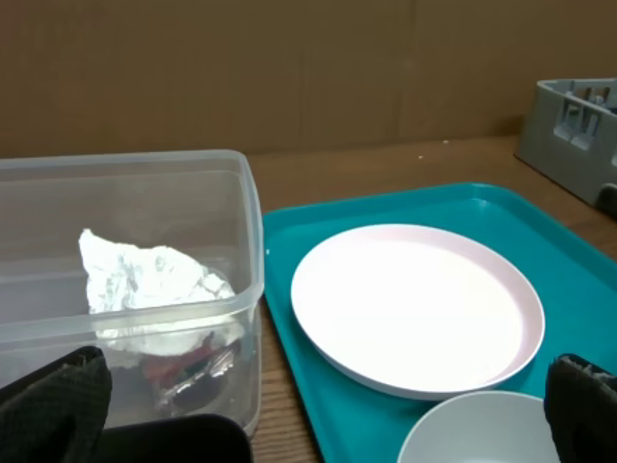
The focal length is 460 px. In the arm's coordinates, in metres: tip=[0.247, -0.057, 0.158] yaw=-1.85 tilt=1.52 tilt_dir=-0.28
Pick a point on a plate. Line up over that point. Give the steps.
Plate: pixel (418, 307)
Where the gripper would land: below the image
Error right in the image ≈ 0.076 m
Error up in the image ≈ 0.209 m
Image right, in the arm's axes = (cos(yaw), sin(yaw)) = (cos(-1.85), sin(-1.85)) = (-0.276, -0.961)
Image up, in the arm's axes = (-sin(yaw), cos(yaw)) = (0.961, -0.276)
Move = error right × image right + error up × image up = 0.076 × (-0.276, -0.961) + 0.209 × (0.961, -0.276) = (0.180, -0.131) m
Goal = tip + move = (0.247, -0.057) + (0.180, -0.131) = (0.427, -0.188) m
Distance to move = √(0.180² + (-0.131)²) = 0.223 m
Already lined up (within 0.02 m)? 0.223 ≥ 0.02, so no
